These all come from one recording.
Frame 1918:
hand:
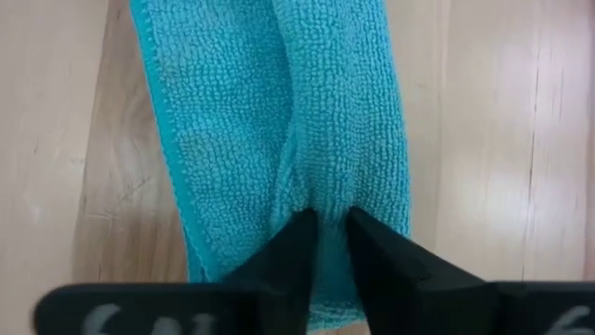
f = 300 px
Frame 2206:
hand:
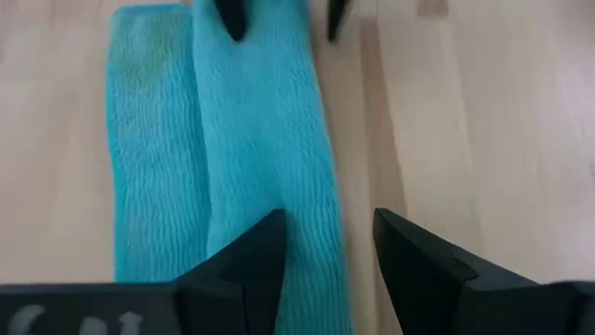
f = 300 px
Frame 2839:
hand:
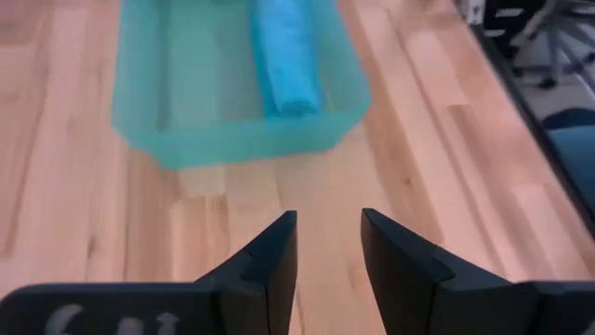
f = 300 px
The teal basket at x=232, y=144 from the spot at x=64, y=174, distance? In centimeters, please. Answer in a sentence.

The distance separating the teal basket at x=232, y=144 and the spot at x=64, y=174 is roughly 14.8 cm.

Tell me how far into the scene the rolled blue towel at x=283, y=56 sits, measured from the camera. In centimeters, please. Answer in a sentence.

Measured from the camera, the rolled blue towel at x=283, y=56 is 27.6 cm away.

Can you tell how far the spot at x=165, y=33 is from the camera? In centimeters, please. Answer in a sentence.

The camera sees the spot at x=165, y=33 at a depth of 33.0 cm.

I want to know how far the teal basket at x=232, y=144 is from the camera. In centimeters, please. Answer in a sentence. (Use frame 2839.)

The distance from the camera to the teal basket at x=232, y=144 is 24.0 cm.

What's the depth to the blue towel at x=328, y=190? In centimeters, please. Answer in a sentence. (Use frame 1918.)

The distance from the camera to the blue towel at x=328, y=190 comes out to 9.7 cm.

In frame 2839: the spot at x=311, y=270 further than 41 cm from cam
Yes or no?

no

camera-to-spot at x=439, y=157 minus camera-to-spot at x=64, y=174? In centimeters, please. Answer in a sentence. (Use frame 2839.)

The depth of the spot at x=439, y=157 exceeds that of the spot at x=64, y=174 by 4.4 cm.

